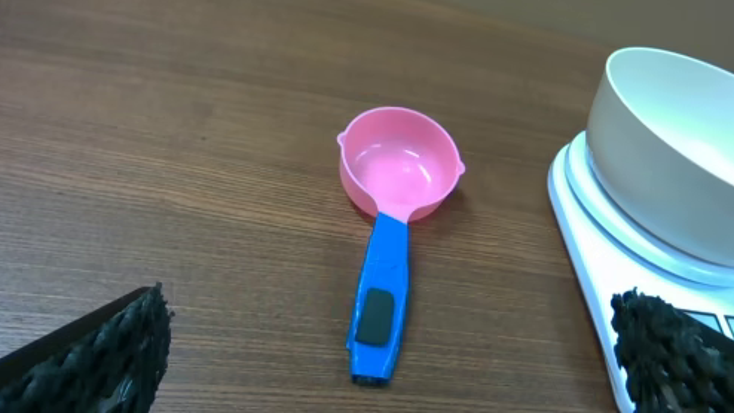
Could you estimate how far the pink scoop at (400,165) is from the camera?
31.7 centimetres
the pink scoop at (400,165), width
7.3 centimetres
